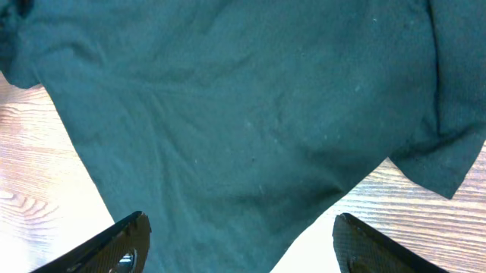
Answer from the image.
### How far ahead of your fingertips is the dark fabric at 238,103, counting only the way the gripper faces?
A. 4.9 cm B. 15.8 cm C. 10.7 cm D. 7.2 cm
B. 15.8 cm

